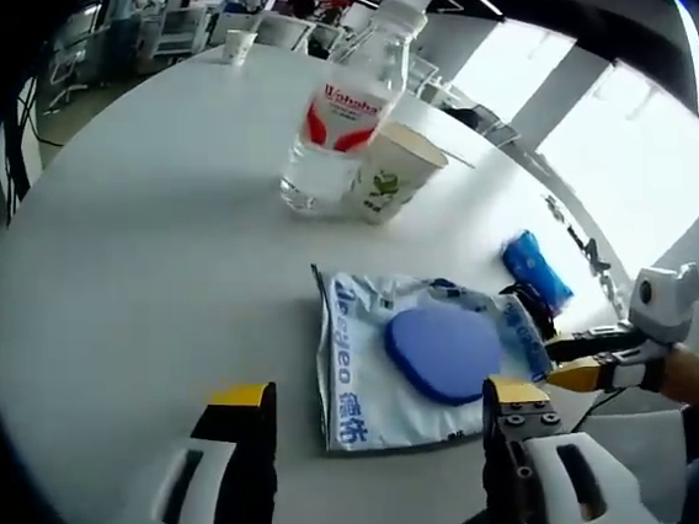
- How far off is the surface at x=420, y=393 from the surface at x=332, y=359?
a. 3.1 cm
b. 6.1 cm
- b
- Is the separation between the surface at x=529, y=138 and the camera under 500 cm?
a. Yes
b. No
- a
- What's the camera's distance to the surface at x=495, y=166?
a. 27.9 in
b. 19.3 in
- a
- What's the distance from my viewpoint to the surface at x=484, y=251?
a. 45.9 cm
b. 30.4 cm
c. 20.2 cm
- b
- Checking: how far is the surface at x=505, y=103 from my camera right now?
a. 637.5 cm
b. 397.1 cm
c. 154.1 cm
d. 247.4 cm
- d
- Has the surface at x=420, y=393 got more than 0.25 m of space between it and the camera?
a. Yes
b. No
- b
